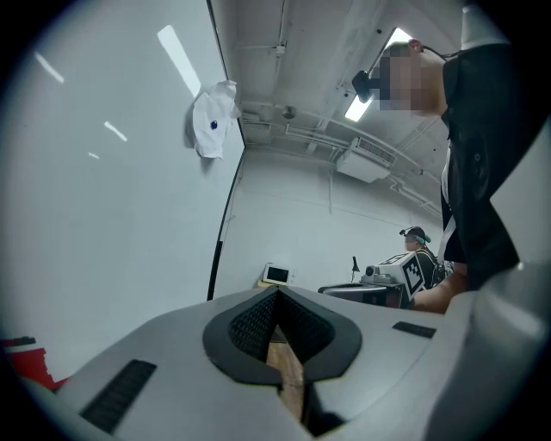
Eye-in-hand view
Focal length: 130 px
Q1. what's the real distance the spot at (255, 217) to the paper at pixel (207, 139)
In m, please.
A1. About 1.77 metres.

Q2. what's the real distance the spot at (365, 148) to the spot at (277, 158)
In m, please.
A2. About 1.56 metres.

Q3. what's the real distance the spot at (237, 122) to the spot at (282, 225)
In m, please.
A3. About 1.72 metres.

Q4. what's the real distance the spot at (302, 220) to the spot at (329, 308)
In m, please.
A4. About 2.17 metres.

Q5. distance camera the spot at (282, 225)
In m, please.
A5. About 2.13 metres.

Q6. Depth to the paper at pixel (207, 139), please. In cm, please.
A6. About 35 centimetres.

